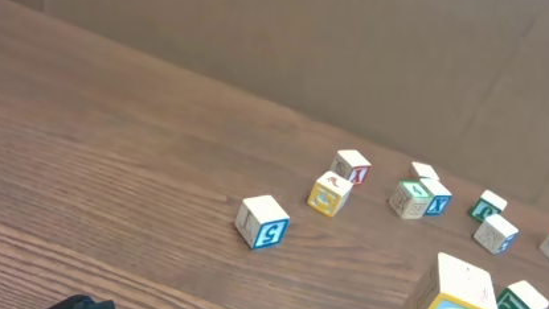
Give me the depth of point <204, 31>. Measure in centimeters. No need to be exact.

64

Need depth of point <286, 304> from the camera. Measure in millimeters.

313

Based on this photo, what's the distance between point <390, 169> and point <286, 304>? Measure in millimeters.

301

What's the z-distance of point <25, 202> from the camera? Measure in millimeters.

325

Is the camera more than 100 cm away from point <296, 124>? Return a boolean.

False

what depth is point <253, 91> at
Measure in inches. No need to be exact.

26

